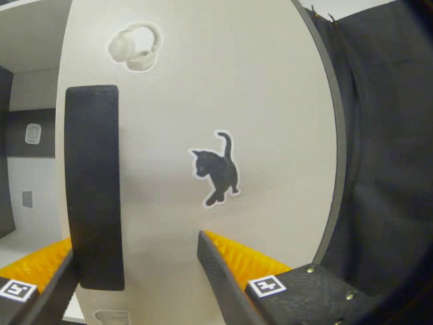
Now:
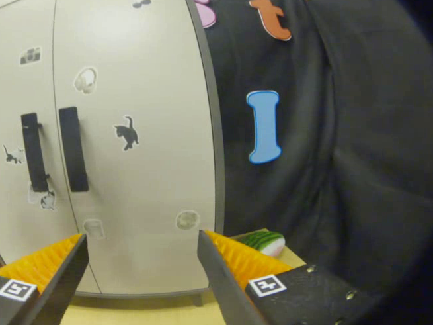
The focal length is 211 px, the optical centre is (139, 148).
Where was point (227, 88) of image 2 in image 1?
hidden
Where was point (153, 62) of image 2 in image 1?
[261, 42]
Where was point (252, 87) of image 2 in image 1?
hidden
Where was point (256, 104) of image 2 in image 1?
hidden
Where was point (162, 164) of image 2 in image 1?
[267, 231]
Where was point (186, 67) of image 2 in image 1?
[303, 63]
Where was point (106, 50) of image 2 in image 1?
[178, 5]
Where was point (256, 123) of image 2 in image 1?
hidden
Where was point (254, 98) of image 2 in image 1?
hidden
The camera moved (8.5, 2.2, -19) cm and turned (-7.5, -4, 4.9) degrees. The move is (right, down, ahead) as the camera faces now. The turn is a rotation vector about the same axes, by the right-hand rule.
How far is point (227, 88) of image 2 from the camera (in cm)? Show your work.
Match in image 1: hidden, so can't triangulate
Estimated depth ~ 65.8 cm
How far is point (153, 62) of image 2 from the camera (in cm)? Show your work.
Match in image 1: (261, 42)
Lens distortion: too large to triangulate
Estimated depth ~ 30.9 cm
